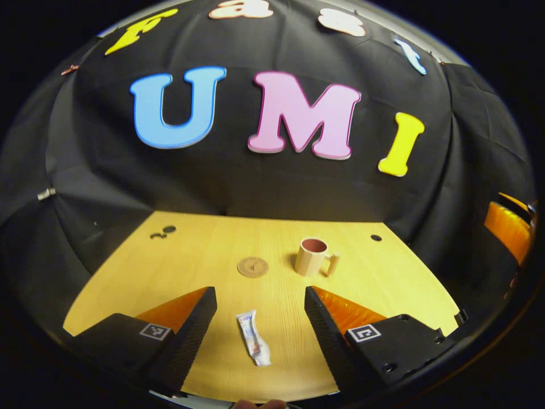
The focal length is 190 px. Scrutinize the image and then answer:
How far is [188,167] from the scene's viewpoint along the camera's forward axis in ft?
1.845

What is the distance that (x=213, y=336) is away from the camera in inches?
10.45

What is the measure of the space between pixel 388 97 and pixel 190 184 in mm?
824

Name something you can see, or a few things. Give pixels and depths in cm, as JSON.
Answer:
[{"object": "toothpaste", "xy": [253, 344], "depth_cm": 25.5}, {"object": "coaster", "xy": [252, 266], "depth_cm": 49.3}, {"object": "table", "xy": [172, 267], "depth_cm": 43.3}]

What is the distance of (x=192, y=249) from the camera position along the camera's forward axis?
20.57 inches

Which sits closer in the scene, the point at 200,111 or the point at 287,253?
the point at 200,111

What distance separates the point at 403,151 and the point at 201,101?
2.503 ft

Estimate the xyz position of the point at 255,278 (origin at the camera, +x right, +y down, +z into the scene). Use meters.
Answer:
(-0.043, 0.226, 0.453)

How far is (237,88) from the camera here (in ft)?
1.406

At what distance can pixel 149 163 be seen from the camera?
53.0 centimetres

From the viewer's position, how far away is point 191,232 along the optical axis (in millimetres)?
602

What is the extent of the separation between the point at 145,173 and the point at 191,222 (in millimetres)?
289

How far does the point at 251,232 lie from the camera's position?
25.95 inches

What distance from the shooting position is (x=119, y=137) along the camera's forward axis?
443 mm

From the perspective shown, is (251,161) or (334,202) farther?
(334,202)

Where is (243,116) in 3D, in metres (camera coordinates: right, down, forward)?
(-0.084, -0.299, 0.480)

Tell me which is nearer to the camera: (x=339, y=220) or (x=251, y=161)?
(x=251, y=161)

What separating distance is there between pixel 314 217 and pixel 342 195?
0.514 ft
